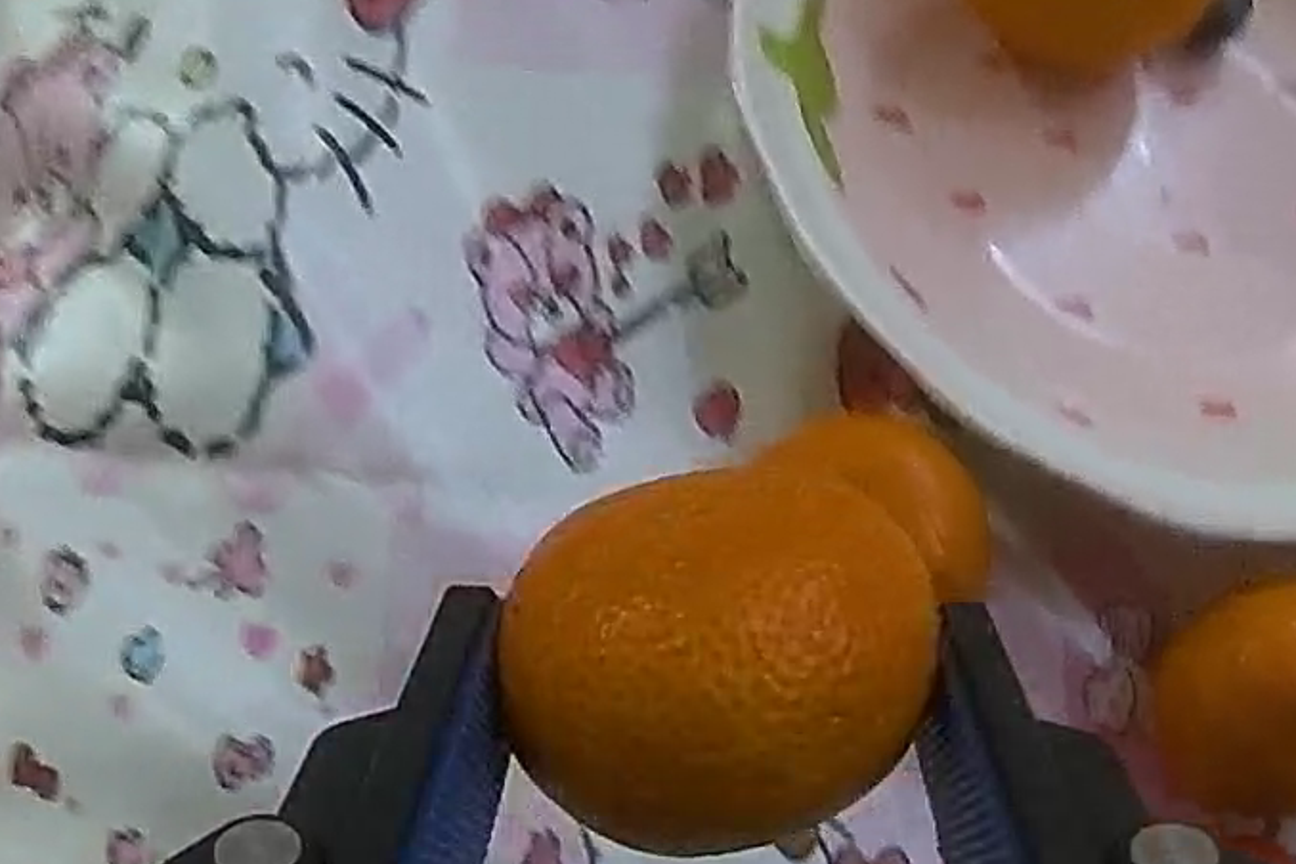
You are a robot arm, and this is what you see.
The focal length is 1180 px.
Depth from the camera, the orange @ (719, 652) as reference: is the pink Hello Kitty cloth @ (230, 186) closer or farther? -> farther
quick one: does the pink Hello Kitty cloth @ (230, 186) move right or left to get to the orange @ (719, 652)? -> right
Quick one: in the image, is the orange @ (719, 652) down or up from the pink Hello Kitty cloth @ (230, 186)? -> down
Is the orange @ (719, 652) less than 3.6 inches wide from edge to edge? Answer yes or no. -> yes
